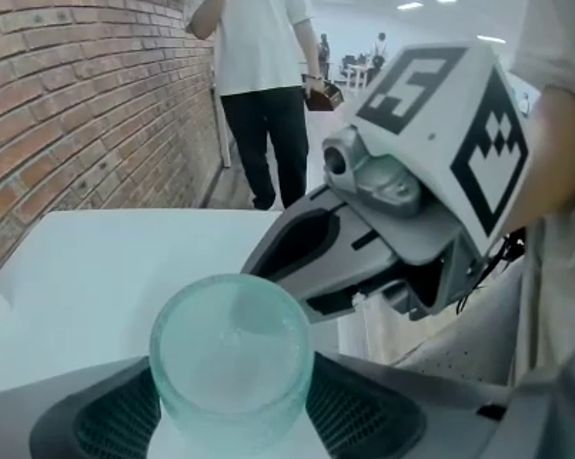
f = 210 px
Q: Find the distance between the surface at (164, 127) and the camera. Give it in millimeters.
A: 847 mm
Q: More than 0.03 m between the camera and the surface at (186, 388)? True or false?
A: true
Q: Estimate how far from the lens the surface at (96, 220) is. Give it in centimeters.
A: 30 cm
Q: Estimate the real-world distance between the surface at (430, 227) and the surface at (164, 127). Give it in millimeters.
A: 1082 mm
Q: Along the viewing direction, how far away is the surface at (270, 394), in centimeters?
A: 6 cm
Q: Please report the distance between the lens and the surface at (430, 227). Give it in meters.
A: 0.09 m
